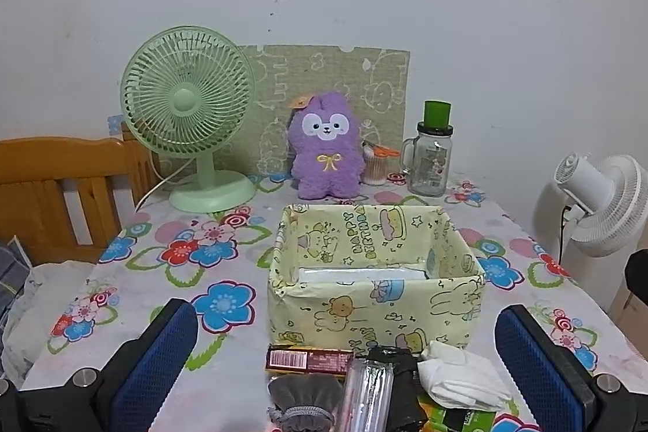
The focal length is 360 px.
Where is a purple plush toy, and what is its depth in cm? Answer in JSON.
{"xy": [323, 133], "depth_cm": 66.9}
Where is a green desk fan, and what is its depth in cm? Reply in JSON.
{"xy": [188, 83], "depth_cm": 47.2}
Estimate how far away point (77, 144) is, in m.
0.646
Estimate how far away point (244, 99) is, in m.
0.532
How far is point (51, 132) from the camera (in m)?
0.643
